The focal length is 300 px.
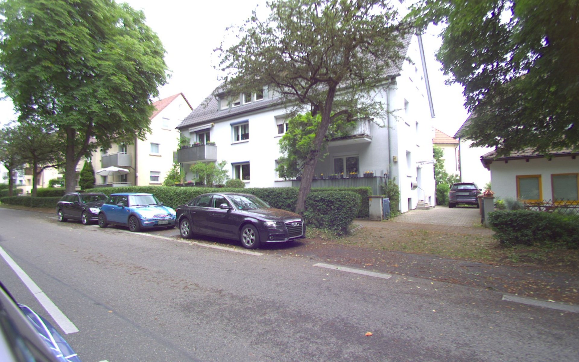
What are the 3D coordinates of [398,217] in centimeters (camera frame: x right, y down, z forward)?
(534, 169, 1415)

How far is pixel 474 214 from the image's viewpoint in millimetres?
13877

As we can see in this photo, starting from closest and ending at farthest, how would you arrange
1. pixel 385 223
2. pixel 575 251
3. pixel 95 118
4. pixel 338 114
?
pixel 575 251, pixel 338 114, pixel 385 223, pixel 95 118

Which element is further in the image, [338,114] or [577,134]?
[338,114]

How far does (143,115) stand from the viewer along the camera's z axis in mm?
21127

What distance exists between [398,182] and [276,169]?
26.0 ft

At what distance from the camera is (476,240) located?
8.09 metres

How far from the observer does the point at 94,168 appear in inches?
1388

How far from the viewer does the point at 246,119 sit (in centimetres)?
2141

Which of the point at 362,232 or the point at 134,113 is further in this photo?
the point at 134,113

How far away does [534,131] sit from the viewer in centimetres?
738

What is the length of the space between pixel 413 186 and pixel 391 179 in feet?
8.44

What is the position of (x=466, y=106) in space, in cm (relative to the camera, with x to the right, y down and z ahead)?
(509, -200, 844)

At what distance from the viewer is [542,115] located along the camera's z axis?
8016 millimetres

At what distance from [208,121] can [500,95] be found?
761 inches

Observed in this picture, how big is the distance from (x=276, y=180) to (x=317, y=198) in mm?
10386

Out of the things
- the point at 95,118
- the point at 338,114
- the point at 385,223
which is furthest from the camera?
the point at 95,118

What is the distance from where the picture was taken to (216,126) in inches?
915

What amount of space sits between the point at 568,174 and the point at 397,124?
22.8 ft

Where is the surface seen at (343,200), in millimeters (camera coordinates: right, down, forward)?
(1776, 604, 9053)

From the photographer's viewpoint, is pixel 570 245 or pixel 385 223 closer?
pixel 570 245

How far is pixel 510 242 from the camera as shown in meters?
6.96

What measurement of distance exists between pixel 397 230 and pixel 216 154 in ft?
53.1
